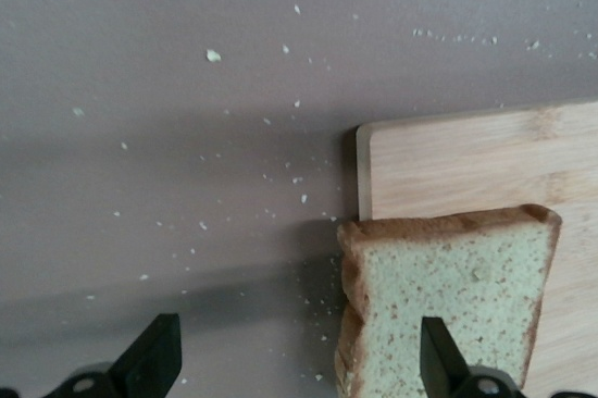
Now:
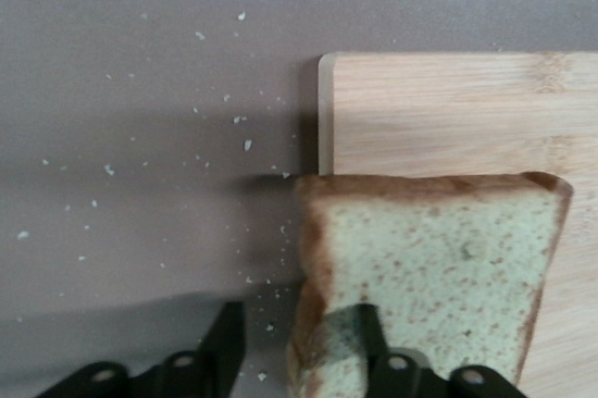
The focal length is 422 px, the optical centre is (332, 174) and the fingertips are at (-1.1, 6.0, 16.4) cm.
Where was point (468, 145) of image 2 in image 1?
[478, 187]
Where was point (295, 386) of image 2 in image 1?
[342, 385]
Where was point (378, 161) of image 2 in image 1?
[407, 206]
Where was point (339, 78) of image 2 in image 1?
[374, 147]
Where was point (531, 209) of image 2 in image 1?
[527, 238]
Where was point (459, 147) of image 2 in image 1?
[471, 189]
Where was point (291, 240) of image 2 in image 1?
[338, 269]
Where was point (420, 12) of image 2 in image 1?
[435, 84]
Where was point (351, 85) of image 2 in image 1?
[383, 152]
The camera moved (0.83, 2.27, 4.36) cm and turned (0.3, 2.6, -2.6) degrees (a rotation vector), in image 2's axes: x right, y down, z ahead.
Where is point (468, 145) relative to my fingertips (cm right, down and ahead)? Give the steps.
In image 1: (478, 187)
Lens distortion: small
Corrected for the turn = (478, 187) rotated by (-0.3, -2.6, 2.6) degrees = (456, 195)
Disparity in y = 195 - 145 = 50 px
Pixels from centre = 195 - 174 = 21 px
Depth = (focal length * move down - pixels from centre * move ahead) / disparity = (422 * 2.27 - 21 * 4.36) / 50 = (957.94 - 91.56) / 50 = 866.38 / 50 = 17.3 cm
Right of the camera = (x - centre x) * depth / focal length = (468 - 332) * 17.3 / 422 = 5.6 cm
Down from the camera = (y - centre y) * depth / focal length = (145 - 174) * 17.3 / 422 = -1.2 cm
From the fingertips = (right, down, depth) - fingertips = (5.6, -1.2, 17.3) - (-1.1, 6.0, 16.4) = (6.7, -7.2, 0.9) cm
Between the fingers? no
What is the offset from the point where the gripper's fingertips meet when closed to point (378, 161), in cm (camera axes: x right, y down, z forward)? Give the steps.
In image 1: (407, 206)
Lens distortion: small
Corrected for the turn = (407, 206) rotated by (-0.3, -2.6, 2.6) degrees = (386, 211)
Disparity in y = 211 - 161 = 50 px
Pixels from centre = 211 - 174 = 37 px
Depth = (focal length * move down - pixels from centre * move ahead) / disparity = (422 * 2.27 - 37 * 4.36) / 50 = (957.94 - 161.32) / 50 = 796.62 / 50 = 15.9 cm
Right of the camera = (x - centre x) * depth / focal length = (378 - 332) * 15.9 / 422 = 1.7 cm
Down from the camera = (y - centre y) * depth / focal length = (161 - 174) * 15.9 / 422 = -0.5 cm
From the fingertips = (right, down, depth) - fingertips = (1.7, -0.5, 15.9) - (-1.1, 6.0, 16.4) = (2.8, -6.5, -0.5) cm
Between the fingers? no
